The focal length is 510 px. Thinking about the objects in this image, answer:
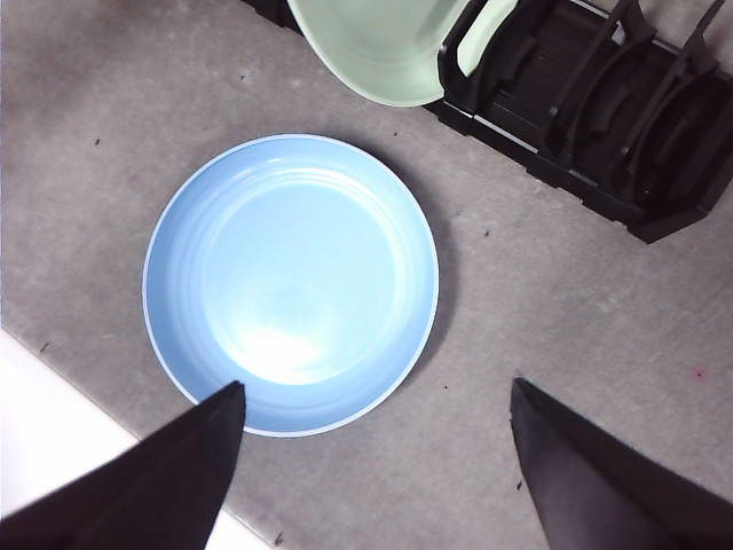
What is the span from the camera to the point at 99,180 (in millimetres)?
394

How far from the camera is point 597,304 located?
1.113 feet

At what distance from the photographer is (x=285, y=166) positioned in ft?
1.181

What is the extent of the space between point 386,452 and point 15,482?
27.0 centimetres

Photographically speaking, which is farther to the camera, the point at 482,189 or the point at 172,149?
the point at 172,149

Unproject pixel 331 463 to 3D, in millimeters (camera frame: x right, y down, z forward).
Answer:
(-30, 128, 348)

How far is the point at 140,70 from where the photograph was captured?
1.316 ft

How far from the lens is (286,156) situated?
14.00 inches

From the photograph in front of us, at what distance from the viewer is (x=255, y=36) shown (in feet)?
1.288

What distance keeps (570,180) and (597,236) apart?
42 mm

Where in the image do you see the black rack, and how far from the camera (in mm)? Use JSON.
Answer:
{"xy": [594, 114], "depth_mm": 334}

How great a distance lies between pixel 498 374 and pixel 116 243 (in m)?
0.292

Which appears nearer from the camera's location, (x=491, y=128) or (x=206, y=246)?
(x=491, y=128)

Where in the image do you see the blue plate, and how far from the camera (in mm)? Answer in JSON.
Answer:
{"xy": [293, 282], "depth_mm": 361}

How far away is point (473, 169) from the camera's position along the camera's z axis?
14.19 inches

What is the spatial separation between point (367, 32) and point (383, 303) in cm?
17.0

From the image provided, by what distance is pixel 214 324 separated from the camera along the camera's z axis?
363 millimetres

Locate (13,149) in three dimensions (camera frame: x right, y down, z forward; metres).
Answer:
(-0.285, -0.097, 0.407)

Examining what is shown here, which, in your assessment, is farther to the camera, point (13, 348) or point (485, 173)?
point (13, 348)
